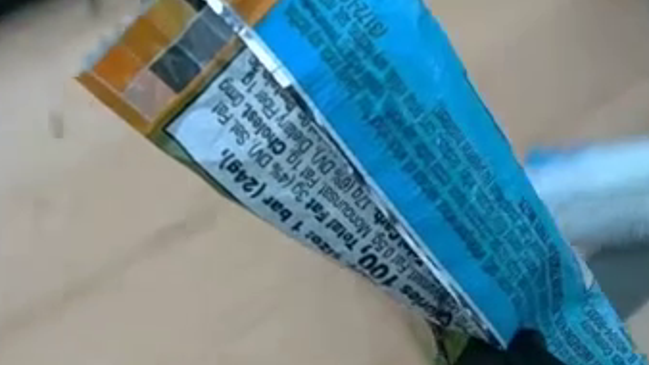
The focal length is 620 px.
> Depth comparison between pixel <292, 27> and pixel <16, 292>: which is farther?
Pixel <16, 292>.
> Depth comparison between the blue granola bar at pixel <375, 143> and pixel <43, 73>: which is farther?
Pixel <43, 73>.
> Depth comparison between pixel <185, 39> and pixel <267, 360>: which is farther?
Pixel <267, 360>.
> Depth comparison between pixel <25, 156> and pixel <294, 223>: which is farther?
Pixel <25, 156>.
> What is the direct line distance between pixel <16, 292> and the blue granola bar at pixel <375, 143> in centimetres?
19.4 cm.
> How far off is pixel <267, 360> from pixel <292, 27> in centimetres?
15.5 cm.
